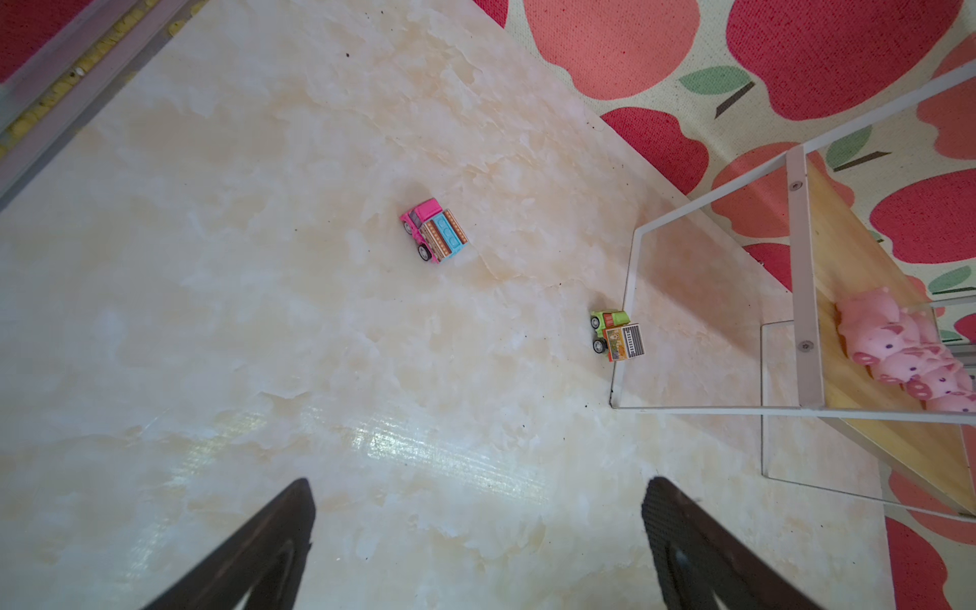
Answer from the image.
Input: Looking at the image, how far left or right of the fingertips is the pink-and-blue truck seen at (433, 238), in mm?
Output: 31 left
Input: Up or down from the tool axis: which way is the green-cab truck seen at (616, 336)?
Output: down
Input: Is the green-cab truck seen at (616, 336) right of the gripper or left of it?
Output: right
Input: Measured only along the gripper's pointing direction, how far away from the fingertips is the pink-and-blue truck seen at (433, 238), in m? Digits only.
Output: 0.181
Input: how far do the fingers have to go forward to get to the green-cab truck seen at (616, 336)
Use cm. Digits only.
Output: 21.2
